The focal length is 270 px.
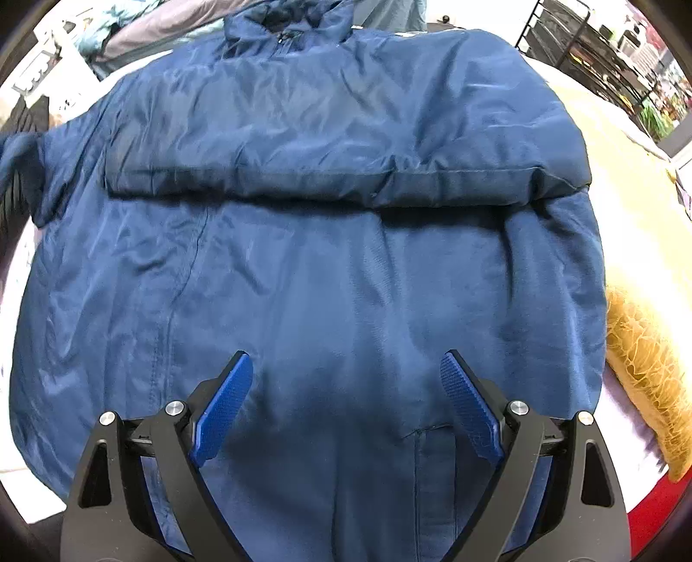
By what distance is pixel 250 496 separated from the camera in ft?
0.359

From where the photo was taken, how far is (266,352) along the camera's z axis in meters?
0.142

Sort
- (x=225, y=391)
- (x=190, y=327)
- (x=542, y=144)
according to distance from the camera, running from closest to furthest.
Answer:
1. (x=225, y=391)
2. (x=542, y=144)
3. (x=190, y=327)

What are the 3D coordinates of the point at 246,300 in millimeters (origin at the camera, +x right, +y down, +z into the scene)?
(-59, 12, 151)

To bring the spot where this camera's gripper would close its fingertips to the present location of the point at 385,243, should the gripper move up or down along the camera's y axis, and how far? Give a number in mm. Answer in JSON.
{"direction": "up", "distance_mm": 59}

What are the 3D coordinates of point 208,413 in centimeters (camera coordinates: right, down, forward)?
(-4.2, 4.2, 6.7)

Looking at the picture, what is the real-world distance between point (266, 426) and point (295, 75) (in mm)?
258

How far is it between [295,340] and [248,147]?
0.126 metres

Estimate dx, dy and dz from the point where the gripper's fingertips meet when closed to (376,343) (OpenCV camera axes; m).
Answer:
(0.016, -0.002, 0.011)

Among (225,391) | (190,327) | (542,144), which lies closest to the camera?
(225,391)

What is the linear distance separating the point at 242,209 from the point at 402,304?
0.121m

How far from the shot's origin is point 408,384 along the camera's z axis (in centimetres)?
13.1

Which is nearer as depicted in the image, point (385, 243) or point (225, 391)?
point (225, 391)

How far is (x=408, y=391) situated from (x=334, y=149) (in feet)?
0.472

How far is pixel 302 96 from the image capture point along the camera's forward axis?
6.51 inches

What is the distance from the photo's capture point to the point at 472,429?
0.074 metres

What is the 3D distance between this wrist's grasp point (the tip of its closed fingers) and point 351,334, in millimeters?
15

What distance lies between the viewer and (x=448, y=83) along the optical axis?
0.134 metres

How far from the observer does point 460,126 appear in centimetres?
12.5

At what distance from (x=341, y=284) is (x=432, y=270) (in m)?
0.056

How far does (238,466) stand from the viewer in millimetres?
118

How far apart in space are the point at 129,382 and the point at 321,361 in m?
0.140

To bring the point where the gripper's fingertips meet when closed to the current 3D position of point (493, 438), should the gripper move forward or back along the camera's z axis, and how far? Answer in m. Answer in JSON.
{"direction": "back", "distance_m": 0.071}

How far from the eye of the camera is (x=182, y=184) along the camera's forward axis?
0.161 m

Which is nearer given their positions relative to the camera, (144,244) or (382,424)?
(382,424)

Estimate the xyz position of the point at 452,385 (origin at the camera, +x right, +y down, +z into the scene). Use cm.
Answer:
(4.4, 4.3, 9.5)
